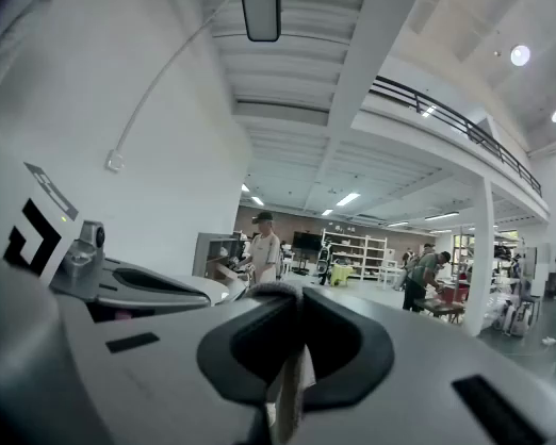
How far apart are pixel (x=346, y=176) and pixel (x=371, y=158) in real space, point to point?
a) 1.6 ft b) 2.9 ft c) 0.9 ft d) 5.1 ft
b) 2.9 ft
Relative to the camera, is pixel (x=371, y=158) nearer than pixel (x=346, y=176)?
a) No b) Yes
b) Yes
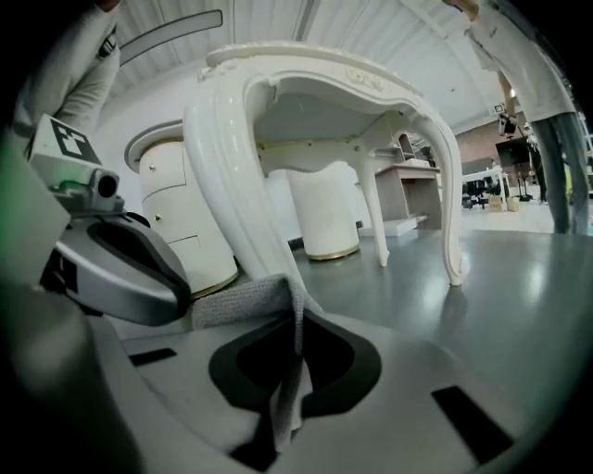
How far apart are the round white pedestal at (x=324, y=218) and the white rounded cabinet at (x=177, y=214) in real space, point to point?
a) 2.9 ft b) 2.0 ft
b) 2.0 ft
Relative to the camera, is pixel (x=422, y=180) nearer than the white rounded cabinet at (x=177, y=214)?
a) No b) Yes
a) No
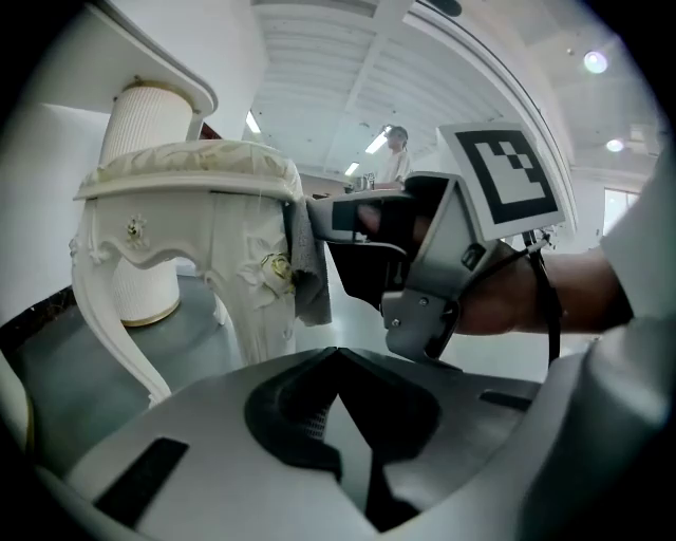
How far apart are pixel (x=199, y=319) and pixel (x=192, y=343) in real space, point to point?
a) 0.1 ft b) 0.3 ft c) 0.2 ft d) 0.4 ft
d) 0.4 ft
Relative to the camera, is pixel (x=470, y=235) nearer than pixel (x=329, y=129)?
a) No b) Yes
b) Yes
